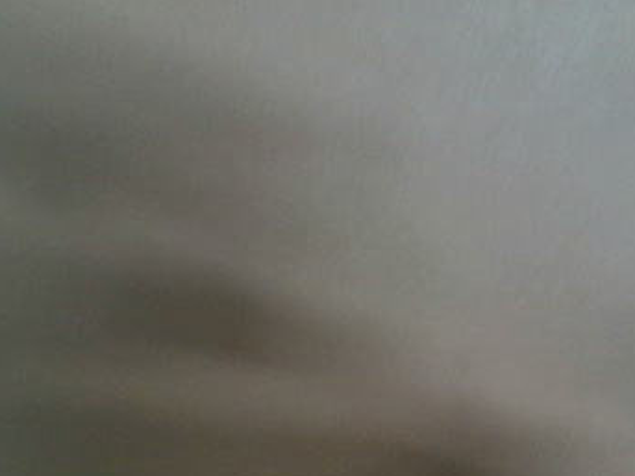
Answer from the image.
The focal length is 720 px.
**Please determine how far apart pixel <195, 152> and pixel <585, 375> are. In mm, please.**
171 millimeters.

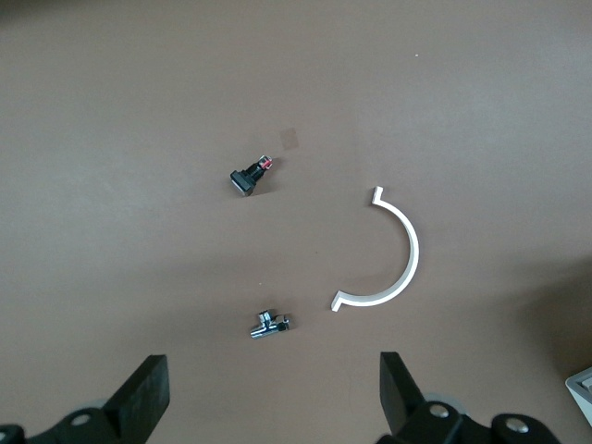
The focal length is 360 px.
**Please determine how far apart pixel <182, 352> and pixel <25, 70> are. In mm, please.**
503 millimeters.

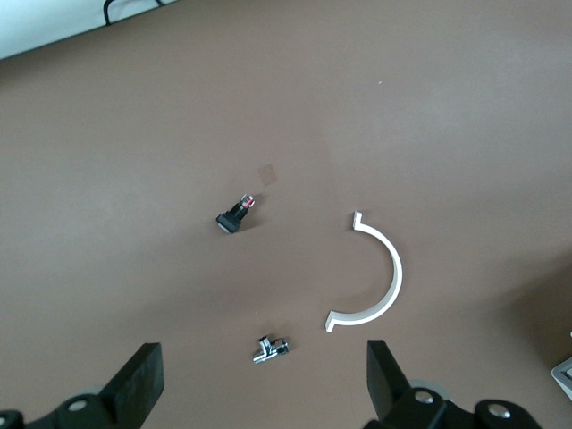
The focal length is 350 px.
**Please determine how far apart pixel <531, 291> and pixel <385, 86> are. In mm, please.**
388 millimeters.

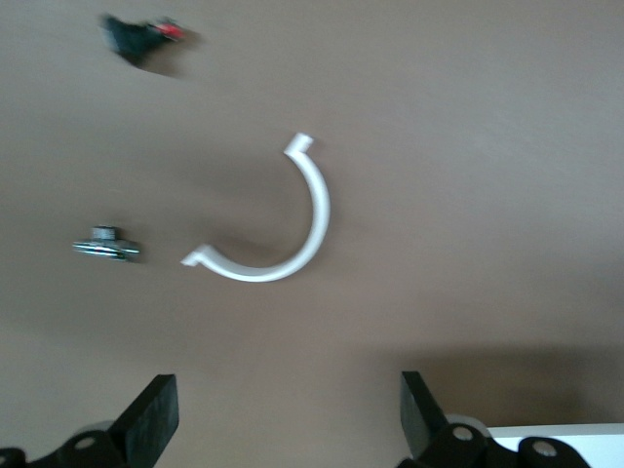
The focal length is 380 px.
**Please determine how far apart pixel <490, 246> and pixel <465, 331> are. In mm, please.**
103 millimeters.

